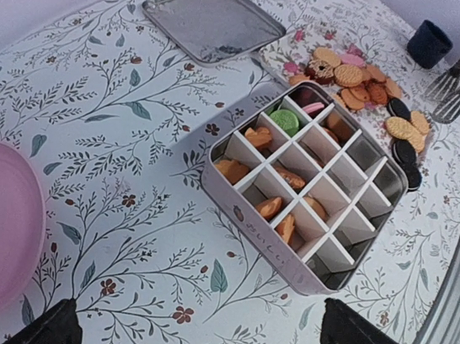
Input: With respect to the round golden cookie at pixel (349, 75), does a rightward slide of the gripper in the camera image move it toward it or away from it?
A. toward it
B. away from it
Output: A
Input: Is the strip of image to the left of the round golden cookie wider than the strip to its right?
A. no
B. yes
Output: B
